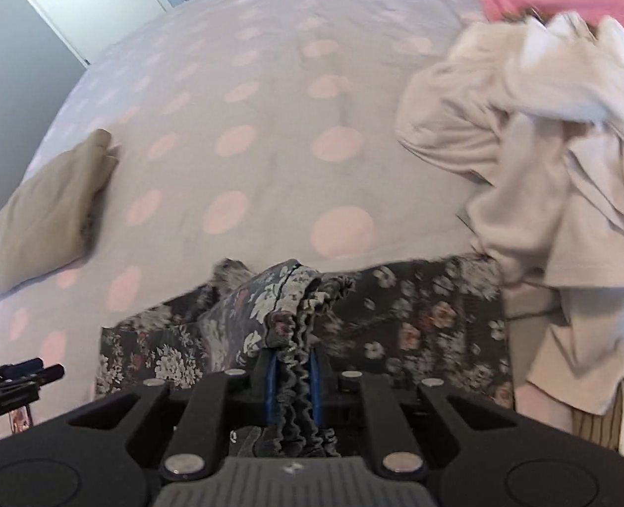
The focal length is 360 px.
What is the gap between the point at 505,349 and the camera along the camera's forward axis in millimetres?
270

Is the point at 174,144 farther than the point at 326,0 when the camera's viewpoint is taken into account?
No

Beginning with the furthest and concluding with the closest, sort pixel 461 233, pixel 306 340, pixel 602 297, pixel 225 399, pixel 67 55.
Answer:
pixel 67 55, pixel 461 233, pixel 602 297, pixel 306 340, pixel 225 399

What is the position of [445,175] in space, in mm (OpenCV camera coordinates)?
(160, -94, 412)

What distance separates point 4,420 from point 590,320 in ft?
2.828

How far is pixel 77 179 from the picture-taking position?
0.594 m

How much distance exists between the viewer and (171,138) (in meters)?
0.647

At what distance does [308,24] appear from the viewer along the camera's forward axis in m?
0.728

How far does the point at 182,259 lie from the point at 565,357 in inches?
18.22

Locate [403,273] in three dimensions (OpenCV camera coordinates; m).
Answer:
(0.083, 0.017, 0.325)

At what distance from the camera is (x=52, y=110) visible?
186.9 cm

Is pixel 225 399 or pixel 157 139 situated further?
pixel 157 139

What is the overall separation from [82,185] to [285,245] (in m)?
0.431

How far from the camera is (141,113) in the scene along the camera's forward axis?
0.765 meters

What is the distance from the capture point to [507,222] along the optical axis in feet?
1.000

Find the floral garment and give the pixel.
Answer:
(292, 301)

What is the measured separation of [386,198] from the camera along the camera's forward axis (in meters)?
0.423

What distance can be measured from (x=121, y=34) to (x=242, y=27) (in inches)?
77.07
